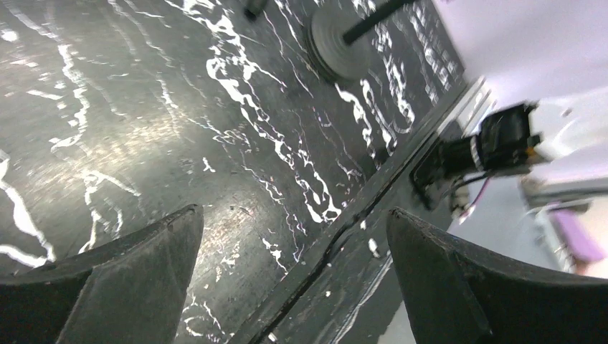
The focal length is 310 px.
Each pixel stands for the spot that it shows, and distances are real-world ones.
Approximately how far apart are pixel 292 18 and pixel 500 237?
21.89 inches

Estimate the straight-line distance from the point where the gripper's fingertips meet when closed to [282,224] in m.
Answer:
0.173

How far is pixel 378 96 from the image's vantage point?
45.2 cm

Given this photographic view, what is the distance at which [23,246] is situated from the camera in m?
0.198

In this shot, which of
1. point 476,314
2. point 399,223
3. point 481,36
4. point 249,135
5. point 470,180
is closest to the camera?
point 476,314

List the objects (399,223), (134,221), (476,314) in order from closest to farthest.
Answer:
(476,314)
(399,223)
(134,221)

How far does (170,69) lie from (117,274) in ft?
0.790

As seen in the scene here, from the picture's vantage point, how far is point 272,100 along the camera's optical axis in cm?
33.7

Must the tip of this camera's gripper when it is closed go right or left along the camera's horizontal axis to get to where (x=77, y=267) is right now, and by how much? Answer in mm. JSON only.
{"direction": "left", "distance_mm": 51}

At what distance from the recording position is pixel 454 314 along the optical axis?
0.282ft

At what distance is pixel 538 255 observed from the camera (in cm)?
69.9

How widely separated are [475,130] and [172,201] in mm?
599

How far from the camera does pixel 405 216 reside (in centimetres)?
12.7

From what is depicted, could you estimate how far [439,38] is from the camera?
605mm

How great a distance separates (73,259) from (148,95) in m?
0.212

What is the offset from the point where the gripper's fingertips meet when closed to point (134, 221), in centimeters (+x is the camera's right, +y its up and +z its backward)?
(-12.5, -1.9, -8.9)

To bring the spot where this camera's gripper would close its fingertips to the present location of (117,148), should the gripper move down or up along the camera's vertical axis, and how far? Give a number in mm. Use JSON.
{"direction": "up", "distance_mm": 38}

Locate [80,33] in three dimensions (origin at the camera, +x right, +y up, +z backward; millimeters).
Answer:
(-170, 111, -239)

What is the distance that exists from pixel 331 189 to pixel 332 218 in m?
0.034

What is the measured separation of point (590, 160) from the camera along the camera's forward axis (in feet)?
2.074

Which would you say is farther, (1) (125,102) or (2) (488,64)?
(2) (488,64)

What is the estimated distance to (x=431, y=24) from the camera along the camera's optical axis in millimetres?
596

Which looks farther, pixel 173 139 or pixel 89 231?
pixel 173 139

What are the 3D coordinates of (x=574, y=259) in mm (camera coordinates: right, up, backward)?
(710, -218, -786)

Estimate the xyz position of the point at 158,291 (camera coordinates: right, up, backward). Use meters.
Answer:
(-0.047, -0.039, -0.102)

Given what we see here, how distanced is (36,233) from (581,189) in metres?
0.890

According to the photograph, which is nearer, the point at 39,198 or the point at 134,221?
the point at 39,198
